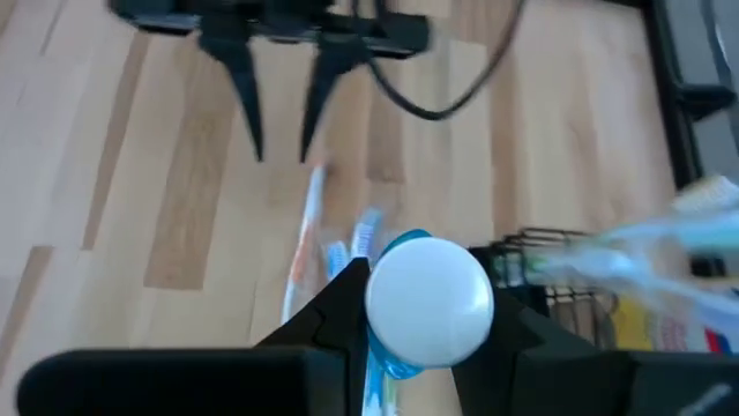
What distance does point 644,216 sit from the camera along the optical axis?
1.345ft

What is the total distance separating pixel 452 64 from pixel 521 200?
0.555 ft

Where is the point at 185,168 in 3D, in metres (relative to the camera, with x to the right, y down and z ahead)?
(-0.165, -0.037, 0.335)

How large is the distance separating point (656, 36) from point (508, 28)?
204 millimetres

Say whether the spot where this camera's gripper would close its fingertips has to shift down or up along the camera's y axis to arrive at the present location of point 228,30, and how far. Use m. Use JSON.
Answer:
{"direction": "up", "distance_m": 0.119}

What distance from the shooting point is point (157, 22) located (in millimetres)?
210

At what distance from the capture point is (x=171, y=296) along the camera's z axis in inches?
11.97

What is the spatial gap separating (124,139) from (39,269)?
124mm

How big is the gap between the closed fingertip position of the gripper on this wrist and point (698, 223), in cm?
17.1

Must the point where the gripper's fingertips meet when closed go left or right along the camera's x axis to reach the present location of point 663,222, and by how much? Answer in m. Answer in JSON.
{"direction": "right", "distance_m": 0.151}

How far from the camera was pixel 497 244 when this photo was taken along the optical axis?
0.298 metres

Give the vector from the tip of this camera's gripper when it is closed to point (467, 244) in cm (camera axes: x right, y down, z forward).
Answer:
(8.3, 1.6, 25.3)

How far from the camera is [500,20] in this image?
1.476 feet

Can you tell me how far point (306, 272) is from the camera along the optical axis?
1.068 ft

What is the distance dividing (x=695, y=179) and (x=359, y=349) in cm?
50.4

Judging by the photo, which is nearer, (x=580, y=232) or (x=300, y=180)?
(x=300, y=180)

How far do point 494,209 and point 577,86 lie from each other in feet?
0.663

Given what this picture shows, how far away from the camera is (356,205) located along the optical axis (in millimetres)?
353

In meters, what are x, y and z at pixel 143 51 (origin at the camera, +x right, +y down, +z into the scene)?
(-0.217, -0.151, 0.358)

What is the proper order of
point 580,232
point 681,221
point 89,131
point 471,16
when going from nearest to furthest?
point 681,221 → point 89,131 → point 580,232 → point 471,16

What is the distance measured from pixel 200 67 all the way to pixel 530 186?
355 millimetres

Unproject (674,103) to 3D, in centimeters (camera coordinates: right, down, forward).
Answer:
(36.6, -12.6, 44.5)

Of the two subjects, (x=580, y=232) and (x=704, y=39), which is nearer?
(x=580, y=232)

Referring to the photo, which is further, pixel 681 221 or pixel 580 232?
pixel 580 232

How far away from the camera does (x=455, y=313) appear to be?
6.7 centimetres

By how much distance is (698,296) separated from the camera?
7.80 inches

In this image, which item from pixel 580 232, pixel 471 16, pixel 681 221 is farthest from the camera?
pixel 471 16
